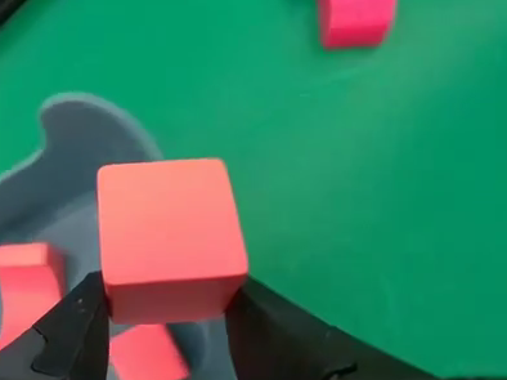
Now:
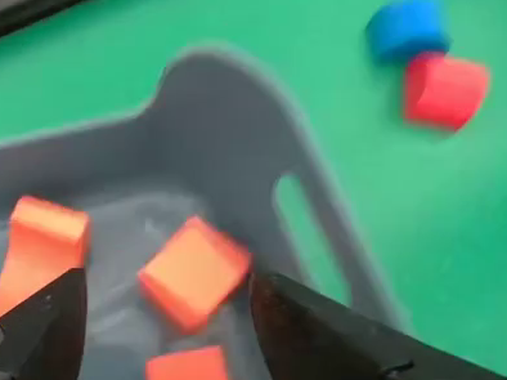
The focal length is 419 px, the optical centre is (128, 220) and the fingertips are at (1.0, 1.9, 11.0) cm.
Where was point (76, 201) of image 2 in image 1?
[35, 225]
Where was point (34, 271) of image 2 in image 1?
[27, 294]
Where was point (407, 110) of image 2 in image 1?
[323, 36]
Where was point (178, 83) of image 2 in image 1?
[55, 126]
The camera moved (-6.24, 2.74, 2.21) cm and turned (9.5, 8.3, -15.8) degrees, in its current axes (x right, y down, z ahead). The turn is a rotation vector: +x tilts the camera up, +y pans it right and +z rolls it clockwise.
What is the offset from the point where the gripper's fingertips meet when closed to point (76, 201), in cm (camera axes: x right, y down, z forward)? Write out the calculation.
In image 1: (35, 225)
Lens distortion: small
Without the rotation = (35, 225) rotated by (-9.5, -8.3, 15.8) degrees = (-40, 260)
Shift in x = -40 − 76 = -116 px
Pixels from centre = -40 − 128 = -168 px
Depth = (focal length × move right − pixels from centre × move ahead) ÷ shift = (419 × (-6.24) − (-168) × 2.21) ÷ (-116) = (-2614.56 − (-371.28)) ÷ (-116) = -2243.28 ÷ (-116) = 19.3 cm
Right of the camera = (x − centre x) × depth ÷ focal length = (76 − 128) × 19.3 ÷ 419 = -2.4 cm
Down from the camera = (y − centre y) × depth ÷ focal length = (201 − 220) × 19.3 ÷ 419 = -0.9 cm
Offset = (right, down, depth) − fingertips = (-2.4, -0.9, 19.3) − (1.0, 1.9, 11.0) = (-3.4, -2.8, 8.3) cm
Would closing now pinch that exact spot? no
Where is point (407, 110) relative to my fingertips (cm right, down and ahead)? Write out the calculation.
In image 1: (323, 36)
Lens distortion: small
Without the rotation = (323, 36) rotated by (-9.5, -8.3, 15.8) degrees = (276, 166)
Shift in x = 276 − 407 = -131 px
Pixels from centre = 276 − 128 = 148 px
Depth = (focal length × move right − pixels from centre × move ahead) ÷ shift = (419 × (-6.24) − 148 × 2.21) ÷ (-131) = (-2614.56 − 327.08) ÷ (-131) = -2941.64 ÷ (-131) = 22.5 cm
Right of the camera ≈ 15.3 cm
Down from the camera ≈ -6.0 cm
Offset = (right, down, depth) − fingertips = (15.3, -6.0, 22.5) − (1.0, 1.9, 11.0) = (14.3, -7.9, 11.5) cm
Would closing now pinch that exact spot? no
